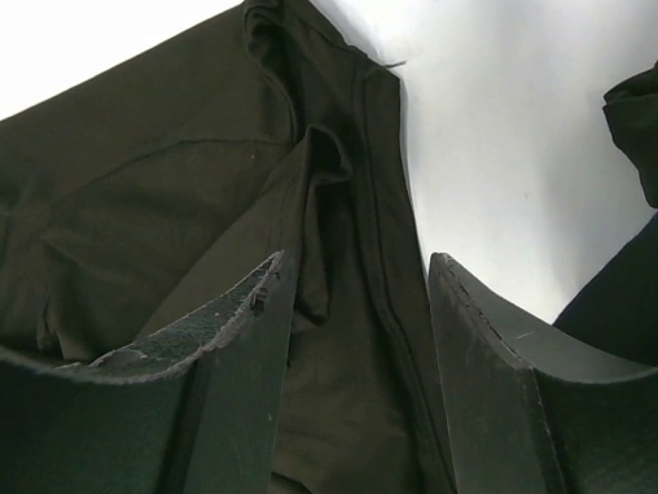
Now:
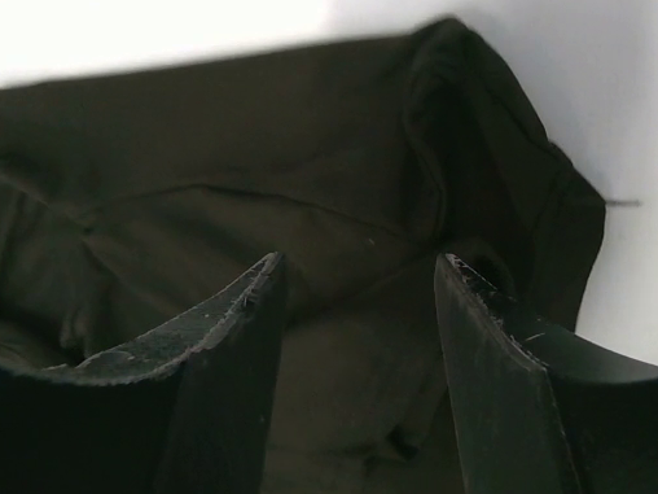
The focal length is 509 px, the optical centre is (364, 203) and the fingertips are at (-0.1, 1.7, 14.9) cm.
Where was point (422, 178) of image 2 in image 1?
[274, 96]
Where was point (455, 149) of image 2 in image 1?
[289, 67]
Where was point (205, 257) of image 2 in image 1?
[141, 220]
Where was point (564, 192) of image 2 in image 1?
[365, 76]
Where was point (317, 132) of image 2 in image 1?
[200, 90]
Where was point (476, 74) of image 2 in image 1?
[287, 10]
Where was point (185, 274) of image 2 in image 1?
[129, 241]
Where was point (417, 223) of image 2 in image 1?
[279, 129]
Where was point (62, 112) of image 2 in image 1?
[11, 142]
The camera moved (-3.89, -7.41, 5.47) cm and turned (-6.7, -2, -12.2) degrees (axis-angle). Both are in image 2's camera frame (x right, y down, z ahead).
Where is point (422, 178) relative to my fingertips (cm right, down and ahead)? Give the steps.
In image 1: (274, 96)
Lens distortion: small
Without the rotation = (274, 96) rotated by (6.7, 2, 12.2) degrees = (321, 18)
Disparity in y = 18 - 178 = -160 px
Pixels from centre = 18 - 203 = -185 px
Depth = (focal length × move down - pixels from centre × move ahead) / disparity = (509 × (-7.41) - (-185) × 5.47) / (-160) = (-3771.69 - (-1011.95)) / (-160) = -2759.74 / (-160) = 17.2 cm
Right of the camera = (x - centre x) × depth / focal length = (422 - 364) × 17.2 / 509 = 2.0 cm
Down from the camera = (y - centre y) × depth / focal length = (178 - 203) × 17.2 / 509 = -0.8 cm
From the fingertips = (right, down, depth) - fingertips = (2.0, -0.8, 17.2) - (-0.1, 1.7, 14.9) = (2.1, -2.5, 2.3) cm
Between the fingers? no
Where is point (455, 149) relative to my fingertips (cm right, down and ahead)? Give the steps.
In image 1: (289, 67)
Lens distortion: small
Without the rotation = (289, 67) rotated by (6.7, 2, 12.2) degrees = (342, -10)
Disparity in y = -10 - 149 = -159 px
Pixels from centre = -10 - 203 = -213 px
Depth = (focal length × move down - pixels from centre × move ahead) / disparity = (509 × (-7.41) - (-213) × 5.47) / (-159) = (-3771.69 - (-1165.11)) / (-159) = -2606.58 / (-159) = 16.4 cm
Right of the camera = (x - centre x) × depth / focal length = (455 - 364) × 16.4 / 509 = 2.9 cm
Down from the camera = (y - centre y) × depth / focal length = (149 - 203) × 16.4 / 509 = -1.7 cm
From the fingertips = (right, down, depth) - fingertips = (2.9, -1.7, 16.4) - (-0.1, 1.7, 14.9) = (3.0, -3.4, 1.5) cm
Between the fingers? no
